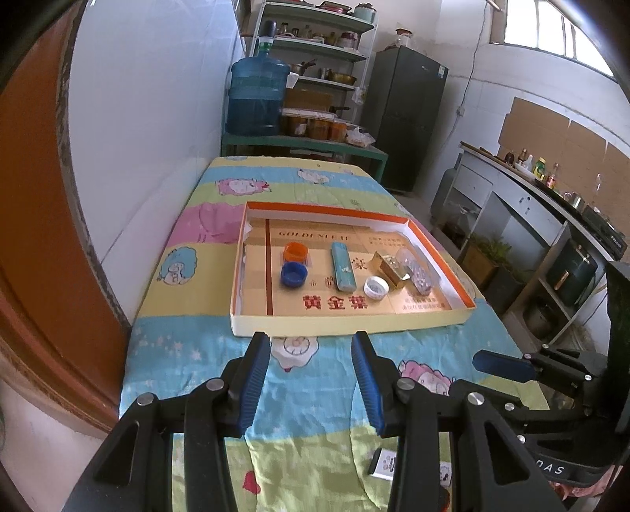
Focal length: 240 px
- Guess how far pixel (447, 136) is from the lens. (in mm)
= 1805
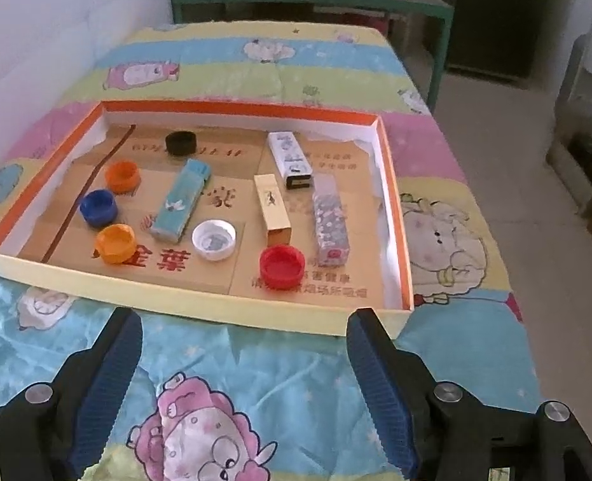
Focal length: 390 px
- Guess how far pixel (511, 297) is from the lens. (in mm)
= 269
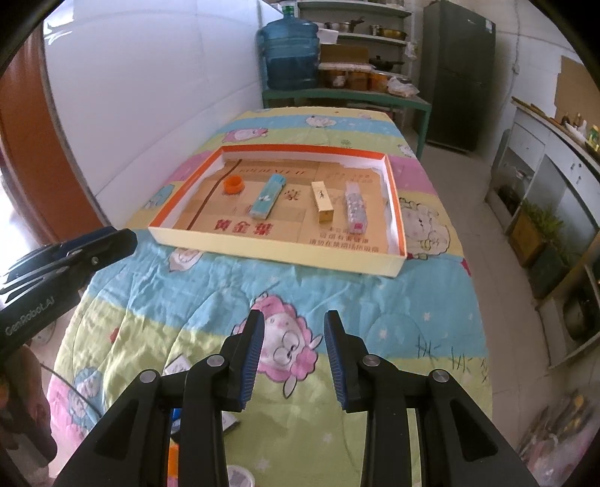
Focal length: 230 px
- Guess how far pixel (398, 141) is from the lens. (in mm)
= 460
